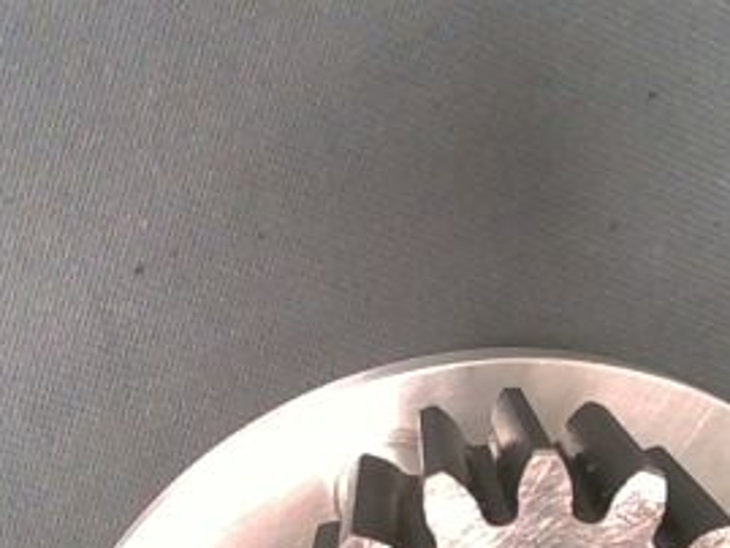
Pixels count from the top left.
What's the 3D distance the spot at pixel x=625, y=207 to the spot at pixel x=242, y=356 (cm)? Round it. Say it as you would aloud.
Six centimetres.
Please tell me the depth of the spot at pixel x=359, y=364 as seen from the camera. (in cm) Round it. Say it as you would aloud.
Fourteen centimetres.
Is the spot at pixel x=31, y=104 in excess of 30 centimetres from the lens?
No.
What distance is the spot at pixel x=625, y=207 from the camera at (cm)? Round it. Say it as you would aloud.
Fourteen centimetres.
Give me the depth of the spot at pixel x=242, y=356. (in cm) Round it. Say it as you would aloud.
Fourteen centimetres.
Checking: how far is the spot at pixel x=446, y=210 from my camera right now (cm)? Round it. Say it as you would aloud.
Fourteen centimetres.
